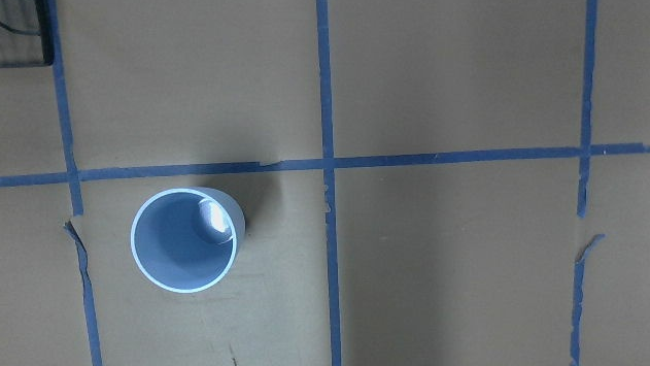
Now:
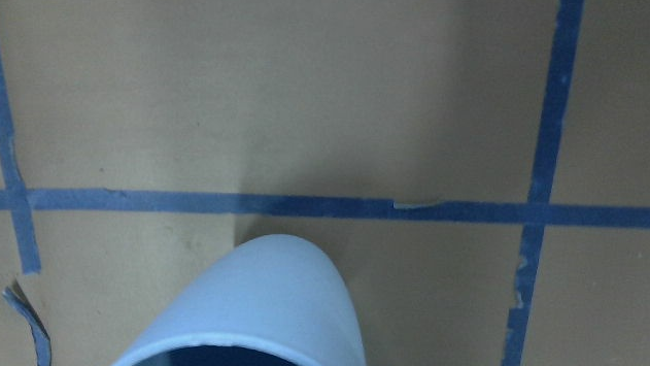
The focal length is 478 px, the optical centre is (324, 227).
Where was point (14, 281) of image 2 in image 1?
[68, 221]
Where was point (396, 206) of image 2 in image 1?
[260, 164]
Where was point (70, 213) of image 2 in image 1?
[100, 181]
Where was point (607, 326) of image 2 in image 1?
[375, 219]
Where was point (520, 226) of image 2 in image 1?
[322, 170]
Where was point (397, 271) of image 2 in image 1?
[266, 198]
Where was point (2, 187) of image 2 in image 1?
[65, 170]
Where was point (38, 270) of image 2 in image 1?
[82, 213]
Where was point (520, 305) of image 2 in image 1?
[329, 210]
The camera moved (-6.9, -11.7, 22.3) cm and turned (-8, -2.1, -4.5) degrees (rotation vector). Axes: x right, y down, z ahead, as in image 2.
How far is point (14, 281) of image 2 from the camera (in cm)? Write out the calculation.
Same point in image 1: (68, 221)
Lens distortion: small
With the camera's turn undone = (68, 221) rotated by (8, 2.1, 4.5) degrees = (91, 135)
Disparity in y = 135 - 281 = -146 px
Pixels from centre = 135 - 227 = -92 px
Depth = (focal length * move down - pixels from centre * move ahead) / disparity = (478 * (-11.7) - (-92) * 22.3) / (-146) = (-5592.6 - (-2051.6)) / (-146) = -3541 / (-146) = 24.3 cm
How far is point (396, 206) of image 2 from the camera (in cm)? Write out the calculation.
Same point in image 1: (260, 164)
Lens distortion: small
With the camera's turn undone = (260, 164) rotated by (8, 2.1, 4.5) degrees = (284, 91)
Disparity in y = 91 - 206 = -115 px
Pixels from centre = 91 - 227 = -136 px
Depth = (focal length * move down - pixels from centre * move ahead) / disparity = (478 * (-11.7) - (-136) * 22.3) / (-115) = (-5592.6 - (-3032.8)) / (-115) = -2559.8 / (-115) = 22.3 cm
